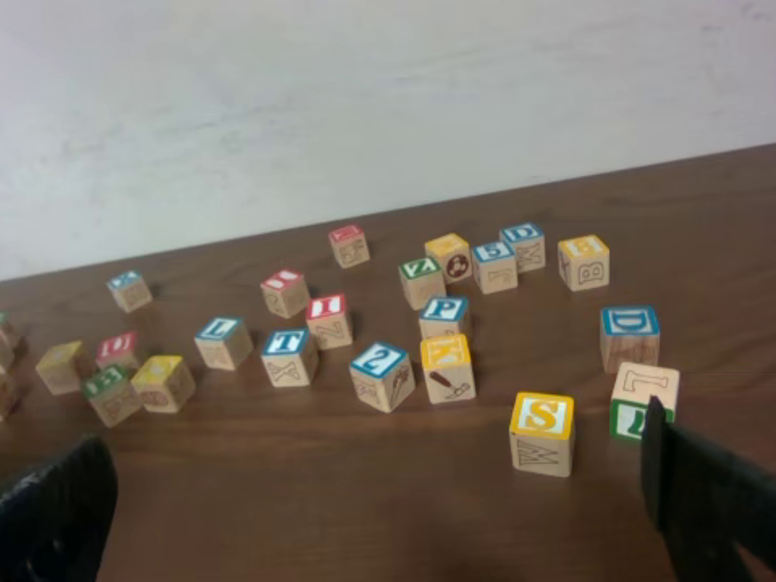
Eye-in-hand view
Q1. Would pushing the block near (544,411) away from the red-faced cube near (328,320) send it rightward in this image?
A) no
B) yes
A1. B

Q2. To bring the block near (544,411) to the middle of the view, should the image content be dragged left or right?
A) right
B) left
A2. B

